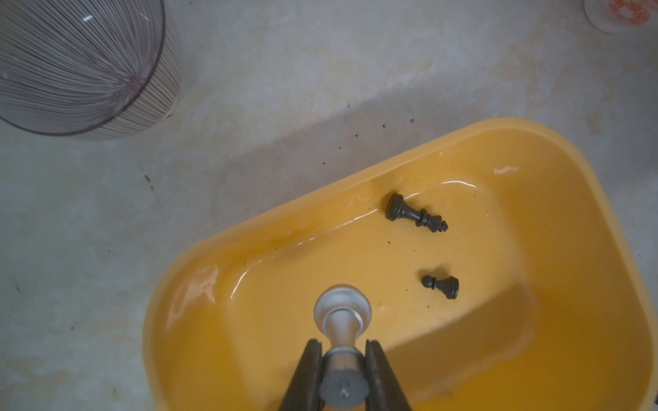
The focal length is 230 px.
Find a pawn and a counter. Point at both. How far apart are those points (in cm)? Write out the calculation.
Pawn: at (442, 287), depth ≈ 16.4 cm
Counter: at (303, 71), depth ≈ 18.4 cm
Gap in the image plane ≈ 18.6 cm
Depth gap = 18.4 - 16.4 = 2.0 cm
Straight-line distance = √(gap in the image plane² + depth gap²) = √(18.6² + 2.0²) = 18.7 cm
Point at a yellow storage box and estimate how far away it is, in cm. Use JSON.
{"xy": [570, 231], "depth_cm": 13.3}
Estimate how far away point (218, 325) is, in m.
0.161
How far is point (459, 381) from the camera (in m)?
0.167
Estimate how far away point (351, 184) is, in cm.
11.3
